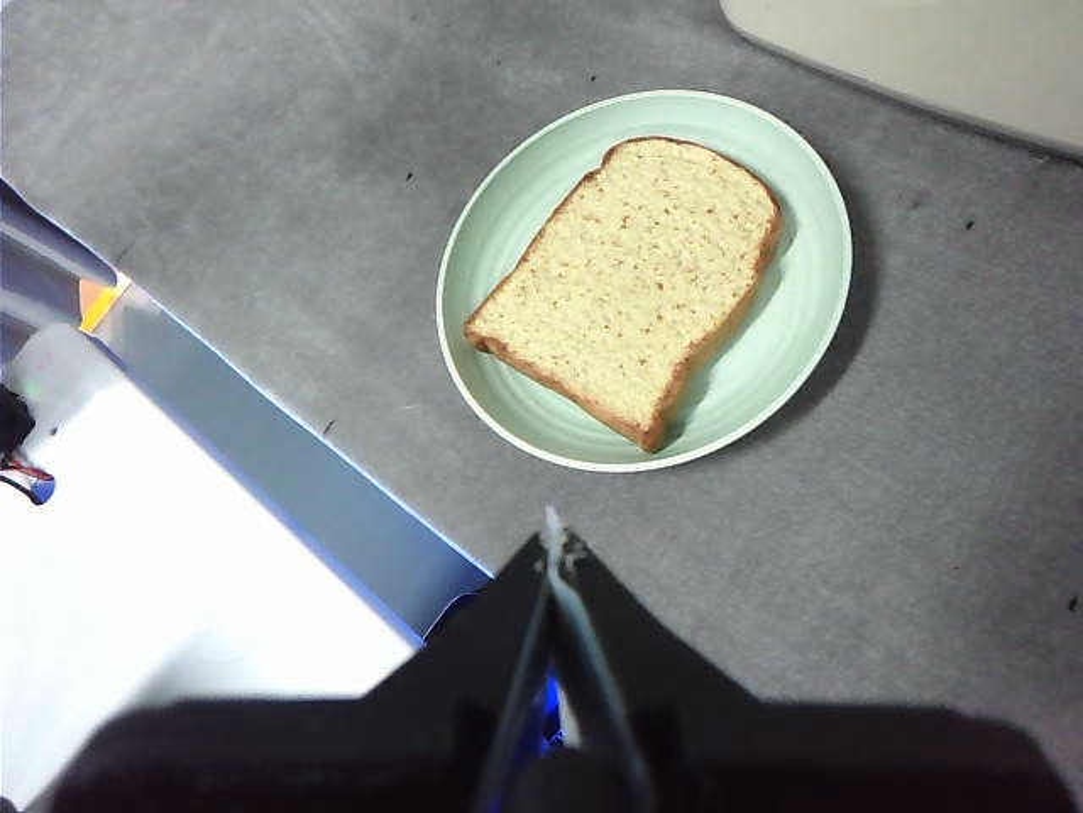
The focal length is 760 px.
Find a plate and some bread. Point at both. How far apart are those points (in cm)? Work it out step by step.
Plate: pixel (772, 354), depth ≈ 34.6 cm
Bread: pixel (637, 278), depth ≈ 35.7 cm
Gap across the image ≈ 7.0 cm
Depth gap = 35.7 - 34.6 = 1.1 cm
Straight-line distance = sqrt(gap across the image^2 + depth gap^2) = sqrt(7.0^2 + 1.1^2) = 7.1 cm
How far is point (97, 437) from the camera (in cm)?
45.5
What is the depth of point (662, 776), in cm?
6.5
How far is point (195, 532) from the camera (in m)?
0.411
